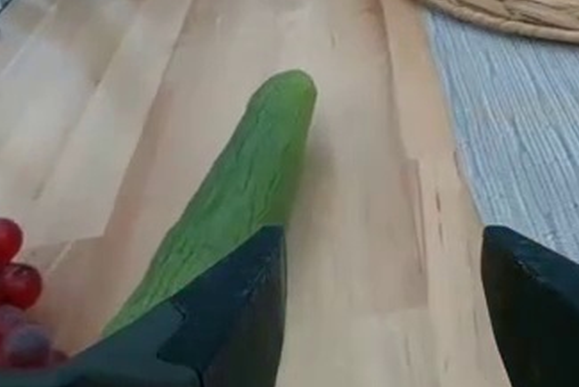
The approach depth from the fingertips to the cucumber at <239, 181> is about 10.2 cm.
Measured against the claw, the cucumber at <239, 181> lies left.
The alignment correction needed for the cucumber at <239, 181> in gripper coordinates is 4.8 cm left and 3.2 cm down.
